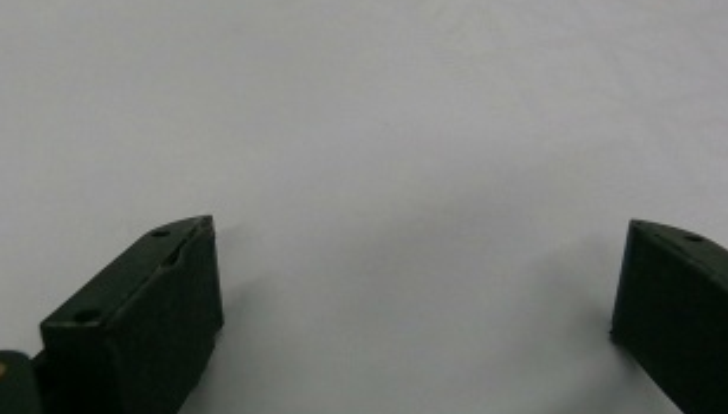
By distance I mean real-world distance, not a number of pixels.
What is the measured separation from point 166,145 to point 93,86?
1.24 inches

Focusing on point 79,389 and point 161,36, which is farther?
point 161,36

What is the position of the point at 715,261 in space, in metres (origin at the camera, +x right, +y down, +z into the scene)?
(0.048, 0.008, 0.070)

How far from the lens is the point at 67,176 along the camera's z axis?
0.127 metres

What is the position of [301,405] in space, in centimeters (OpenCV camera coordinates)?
(-1.2, 3.9, 9.9)

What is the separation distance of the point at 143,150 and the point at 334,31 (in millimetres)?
63

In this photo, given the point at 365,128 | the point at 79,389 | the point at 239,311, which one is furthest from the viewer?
the point at 365,128

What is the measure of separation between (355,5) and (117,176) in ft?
0.275

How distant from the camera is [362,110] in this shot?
13.5 centimetres

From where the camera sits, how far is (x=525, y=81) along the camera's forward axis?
5.48 inches

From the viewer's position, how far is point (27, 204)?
123 mm

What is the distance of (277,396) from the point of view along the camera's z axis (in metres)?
0.100

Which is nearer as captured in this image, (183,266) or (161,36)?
(183,266)

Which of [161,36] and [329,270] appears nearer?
[329,270]

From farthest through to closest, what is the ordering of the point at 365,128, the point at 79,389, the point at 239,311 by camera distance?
the point at 365,128, the point at 239,311, the point at 79,389

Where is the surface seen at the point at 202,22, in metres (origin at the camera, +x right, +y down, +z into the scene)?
(-0.048, -0.055, 0.153)

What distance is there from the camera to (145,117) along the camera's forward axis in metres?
0.136

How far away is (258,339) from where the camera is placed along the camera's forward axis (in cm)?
10.6

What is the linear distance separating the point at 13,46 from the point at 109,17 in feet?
0.092

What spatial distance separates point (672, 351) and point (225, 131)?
108mm

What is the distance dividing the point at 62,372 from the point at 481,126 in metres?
0.105

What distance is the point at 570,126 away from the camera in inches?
5.18

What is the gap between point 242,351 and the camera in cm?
10.4
